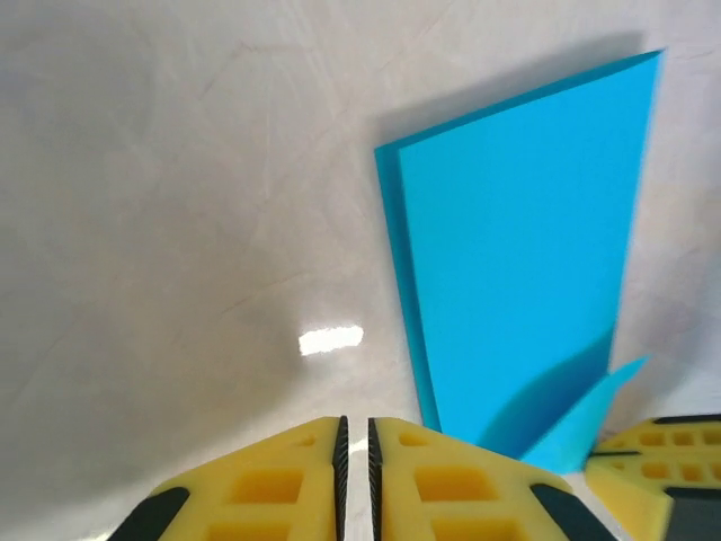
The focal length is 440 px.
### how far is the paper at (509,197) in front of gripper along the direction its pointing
1.7 in

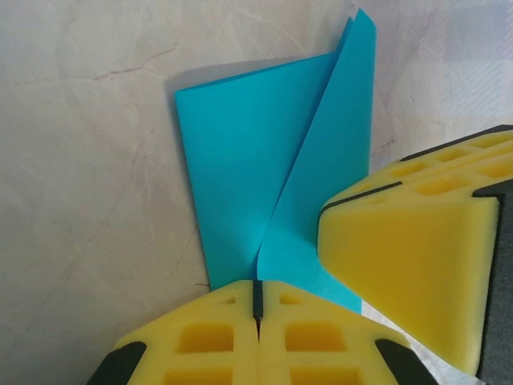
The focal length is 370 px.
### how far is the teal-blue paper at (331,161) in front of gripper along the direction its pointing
1.1 in

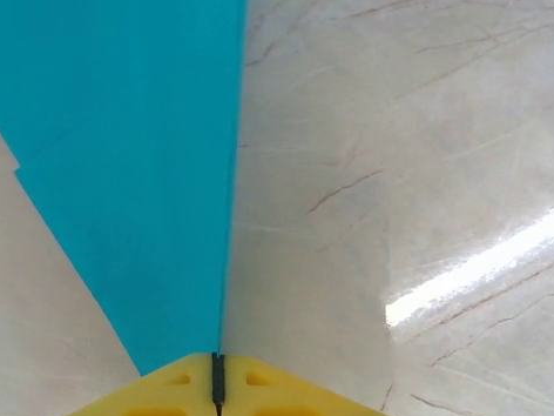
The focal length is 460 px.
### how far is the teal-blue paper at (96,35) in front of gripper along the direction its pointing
1.7 in

